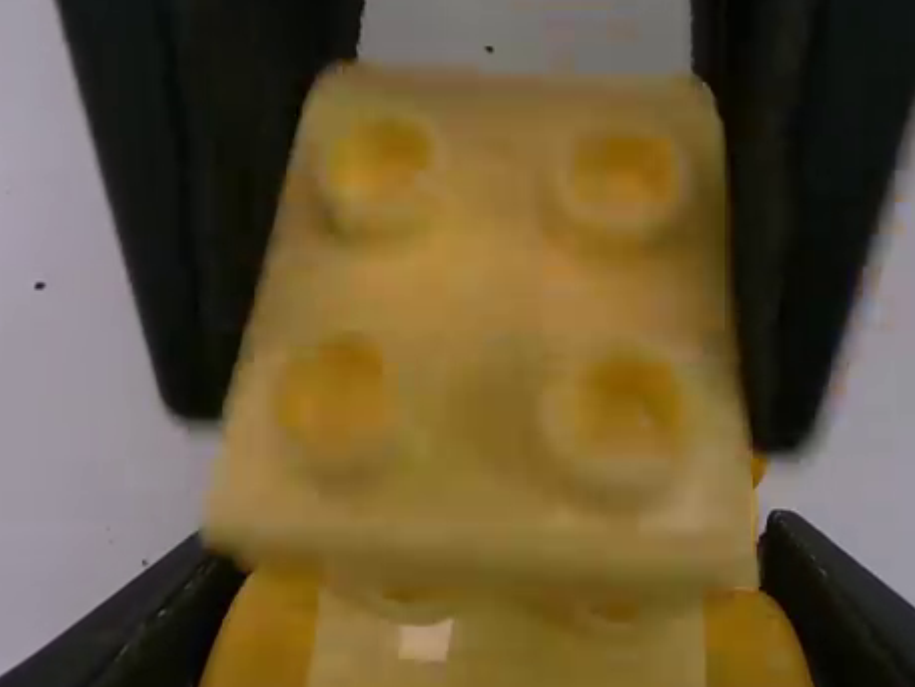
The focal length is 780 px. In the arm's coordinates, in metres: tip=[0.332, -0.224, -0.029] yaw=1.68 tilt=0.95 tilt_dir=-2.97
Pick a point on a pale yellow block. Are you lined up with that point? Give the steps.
Pale yellow block: at (485, 391)
Spot straight below the gripper: (499, 557)
Offset right in the picture ≈ 0.003 m
Offset up in the picture ≈ 0.003 m
Picture right, in the arm's axes = (cos(yaw), sin(yaw)) = (cos(1.68), sin(1.68)) = (-0.109, 0.994)
Picture up, in the arm's axes = (-sin(yaw), cos(yaw)) = (-0.994, -0.109)
Move = offset right · picture right + offset up · picture up = 0.003 · (-0.109, 0.994) + 0.003 · (-0.994, -0.109) = (-0.003, 0.003) m
New position = tip + move = (0.332, -0.224) + (-0.003, 0.003) = (0.329, -0.221) m
Distance to move = √((-0.003)² + 0.003²) = 0.004 m
Lined up (within 0.02 m)? 0.004 < 0.02, so yes
